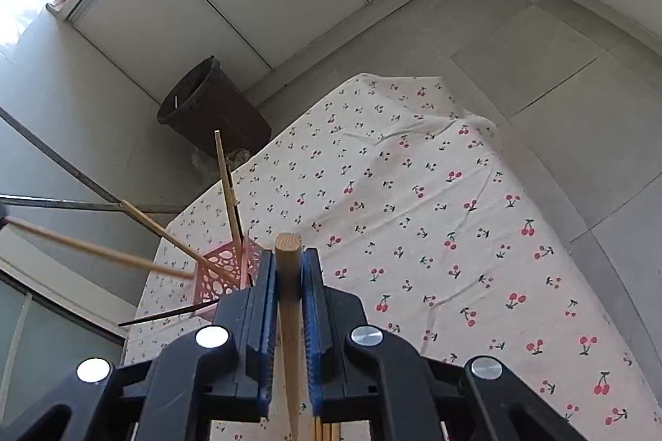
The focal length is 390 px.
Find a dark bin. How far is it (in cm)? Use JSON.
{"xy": [204, 101], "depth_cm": 104.8}
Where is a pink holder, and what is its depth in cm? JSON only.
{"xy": [211, 287], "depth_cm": 38.8}
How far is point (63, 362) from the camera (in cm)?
49.1
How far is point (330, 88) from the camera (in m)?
1.18
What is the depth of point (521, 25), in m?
0.79
